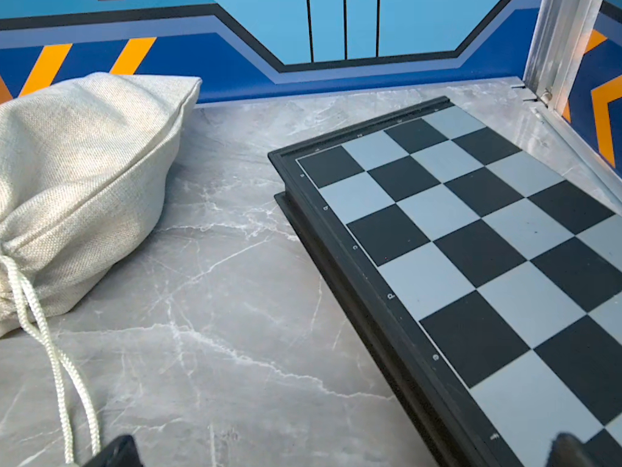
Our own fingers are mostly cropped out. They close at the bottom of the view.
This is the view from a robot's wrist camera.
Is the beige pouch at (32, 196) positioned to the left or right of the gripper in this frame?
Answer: left
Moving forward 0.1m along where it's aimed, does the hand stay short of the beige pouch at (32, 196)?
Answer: yes
